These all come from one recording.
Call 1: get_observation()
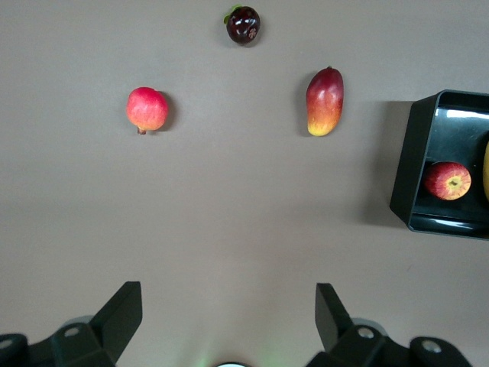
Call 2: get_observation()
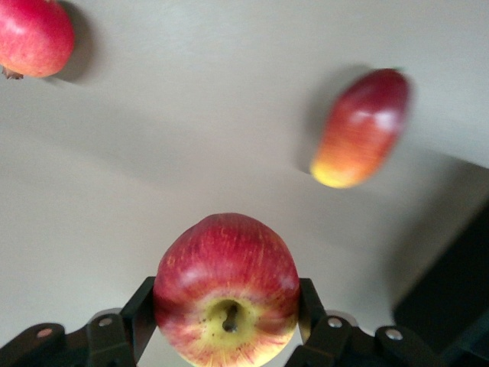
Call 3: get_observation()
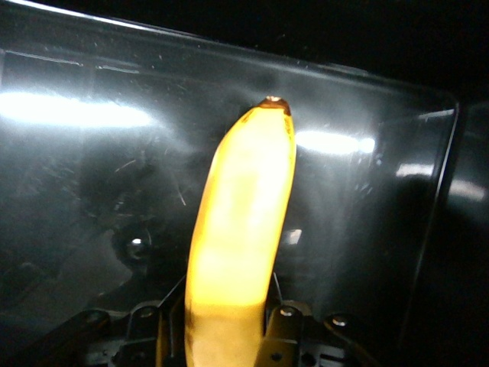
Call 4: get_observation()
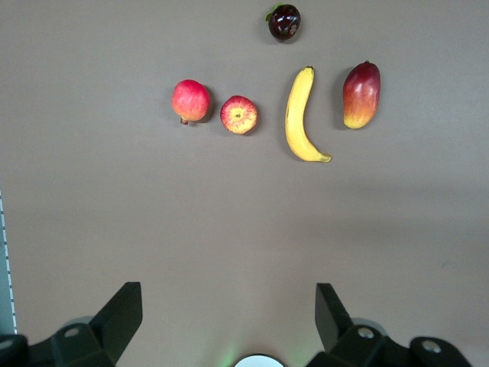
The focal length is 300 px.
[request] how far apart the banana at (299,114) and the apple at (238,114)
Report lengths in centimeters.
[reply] 12.1cm.
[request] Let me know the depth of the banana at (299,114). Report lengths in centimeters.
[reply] 58.3cm.
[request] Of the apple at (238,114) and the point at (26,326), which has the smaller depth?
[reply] The apple at (238,114).
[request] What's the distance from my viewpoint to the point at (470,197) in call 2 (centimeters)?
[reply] 32.8cm.
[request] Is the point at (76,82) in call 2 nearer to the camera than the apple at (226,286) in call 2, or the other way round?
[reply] The apple at (226,286) in call 2.
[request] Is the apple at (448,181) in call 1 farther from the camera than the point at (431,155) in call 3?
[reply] Yes.
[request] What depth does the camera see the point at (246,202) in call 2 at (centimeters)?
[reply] 36.0cm.
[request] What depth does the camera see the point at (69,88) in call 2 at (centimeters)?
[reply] 33.4cm.
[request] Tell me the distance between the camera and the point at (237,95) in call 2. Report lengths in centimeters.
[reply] 31.6cm.
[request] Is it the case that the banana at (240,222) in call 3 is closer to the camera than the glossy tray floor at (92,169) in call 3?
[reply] Yes.
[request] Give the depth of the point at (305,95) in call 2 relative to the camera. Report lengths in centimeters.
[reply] 30.8cm.
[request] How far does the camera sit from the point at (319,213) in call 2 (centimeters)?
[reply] 35.5cm.
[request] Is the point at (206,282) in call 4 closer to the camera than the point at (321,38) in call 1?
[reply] No.
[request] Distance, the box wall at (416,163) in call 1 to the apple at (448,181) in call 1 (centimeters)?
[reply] 7.8cm.
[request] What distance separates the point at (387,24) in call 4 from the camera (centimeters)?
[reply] 57.0cm.
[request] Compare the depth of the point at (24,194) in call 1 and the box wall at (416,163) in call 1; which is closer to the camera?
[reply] The box wall at (416,163) in call 1.
